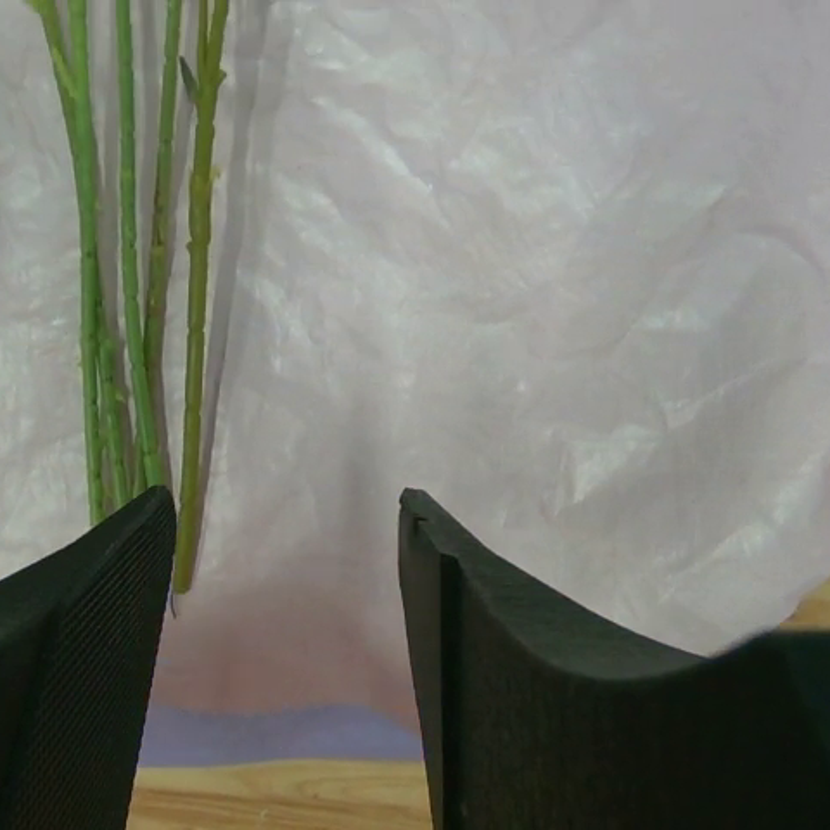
The remaining forward travel before the fingers are even with the tall green rose stem at column 208, row 38 is 7in.
